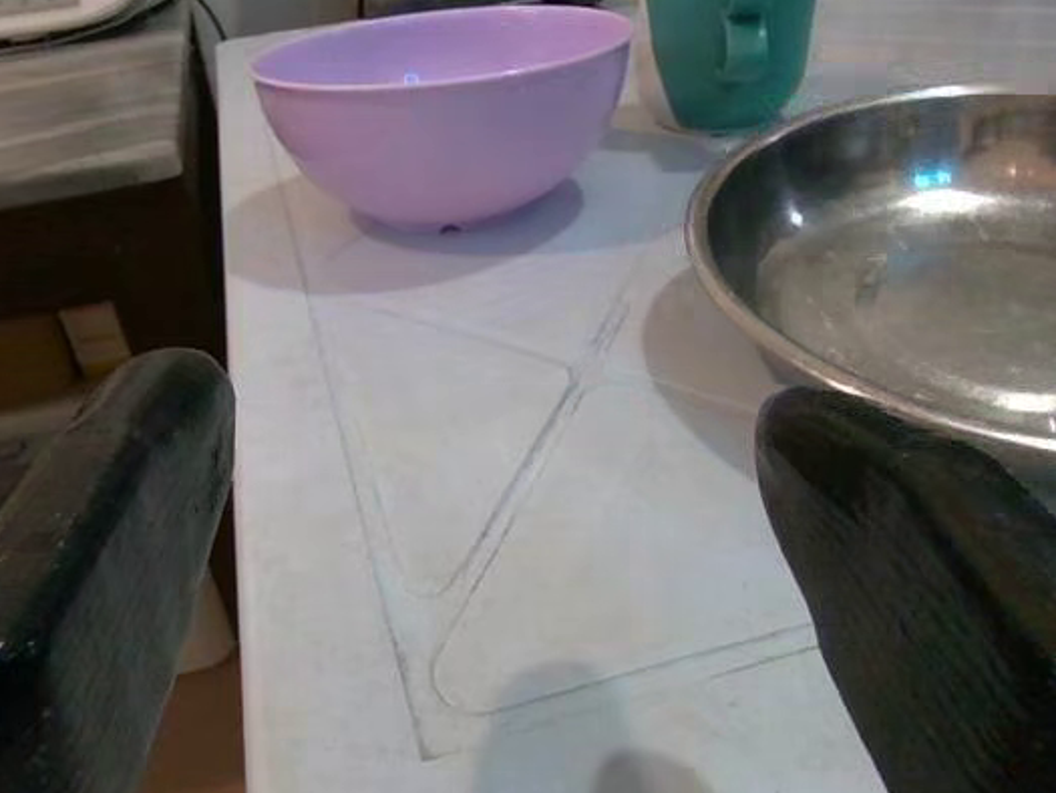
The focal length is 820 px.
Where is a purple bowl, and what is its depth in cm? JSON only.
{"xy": [439, 119], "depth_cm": 24.8}
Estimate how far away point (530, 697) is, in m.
0.141
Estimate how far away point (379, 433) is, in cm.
20.8
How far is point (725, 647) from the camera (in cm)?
14.6
